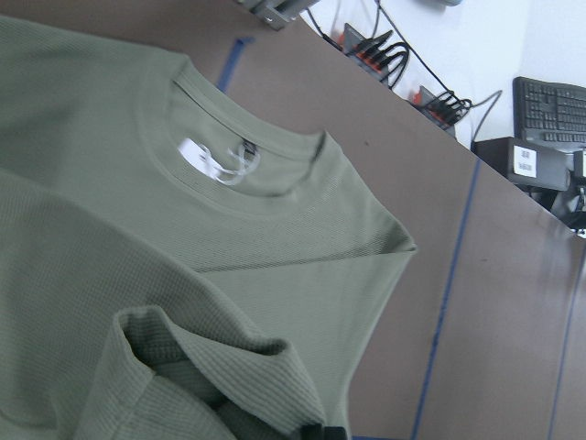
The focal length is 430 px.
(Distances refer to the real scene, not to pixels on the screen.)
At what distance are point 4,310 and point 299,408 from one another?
153 mm

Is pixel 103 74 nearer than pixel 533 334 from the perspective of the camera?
Yes

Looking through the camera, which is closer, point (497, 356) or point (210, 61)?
point (210, 61)

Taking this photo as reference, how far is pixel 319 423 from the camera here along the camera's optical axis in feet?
0.483

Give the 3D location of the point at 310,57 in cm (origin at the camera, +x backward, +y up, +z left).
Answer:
(-37.1, 14.4, -1.5)

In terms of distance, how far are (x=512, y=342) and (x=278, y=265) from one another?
47.2 cm

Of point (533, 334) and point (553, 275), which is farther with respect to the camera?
point (553, 275)

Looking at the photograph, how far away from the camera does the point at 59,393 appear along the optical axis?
20.6 centimetres

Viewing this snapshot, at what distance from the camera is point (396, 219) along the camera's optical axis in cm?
44.3

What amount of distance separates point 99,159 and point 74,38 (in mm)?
68

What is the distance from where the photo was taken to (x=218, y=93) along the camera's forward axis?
302 mm

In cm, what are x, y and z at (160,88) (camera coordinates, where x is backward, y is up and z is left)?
(-27.1, 8.5, 8.5)

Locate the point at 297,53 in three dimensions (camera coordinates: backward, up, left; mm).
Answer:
(-360, 143, -3)

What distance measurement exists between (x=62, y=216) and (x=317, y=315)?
210 millimetres

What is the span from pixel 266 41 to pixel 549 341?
2.345ft

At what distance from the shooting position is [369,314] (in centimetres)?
40.0

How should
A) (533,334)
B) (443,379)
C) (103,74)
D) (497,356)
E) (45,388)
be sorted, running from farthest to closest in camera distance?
(533,334) > (497,356) > (443,379) > (103,74) > (45,388)

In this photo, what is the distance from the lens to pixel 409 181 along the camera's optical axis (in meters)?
0.467

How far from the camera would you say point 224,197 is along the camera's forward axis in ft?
0.979

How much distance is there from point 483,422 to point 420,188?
1.037 feet

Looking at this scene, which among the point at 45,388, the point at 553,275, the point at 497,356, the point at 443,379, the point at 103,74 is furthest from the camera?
the point at 553,275

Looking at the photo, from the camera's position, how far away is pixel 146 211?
0.258 m

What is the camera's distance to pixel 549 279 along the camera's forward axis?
76.6 centimetres
